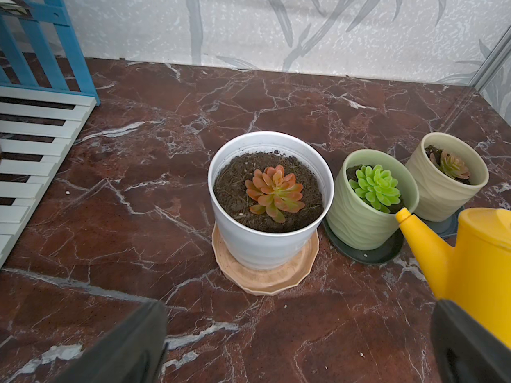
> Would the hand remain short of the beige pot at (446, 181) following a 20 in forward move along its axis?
No.
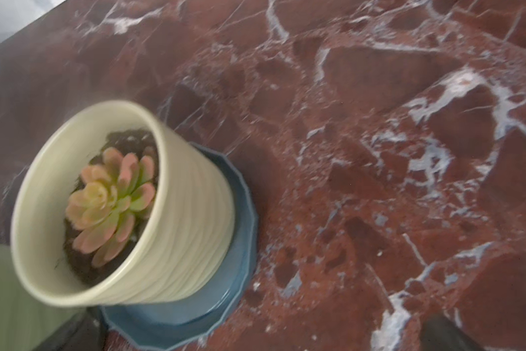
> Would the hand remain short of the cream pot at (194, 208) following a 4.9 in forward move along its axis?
No.
